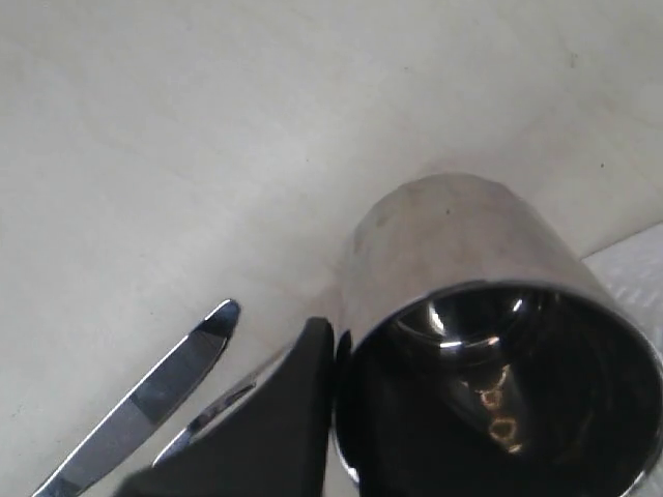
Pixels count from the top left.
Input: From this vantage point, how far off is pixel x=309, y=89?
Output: approximately 19.2 centimetres
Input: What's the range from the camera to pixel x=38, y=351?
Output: approximately 18.8 centimetres
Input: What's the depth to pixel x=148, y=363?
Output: approximately 19.0 centimetres
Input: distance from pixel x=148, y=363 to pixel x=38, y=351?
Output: approximately 4.0 centimetres
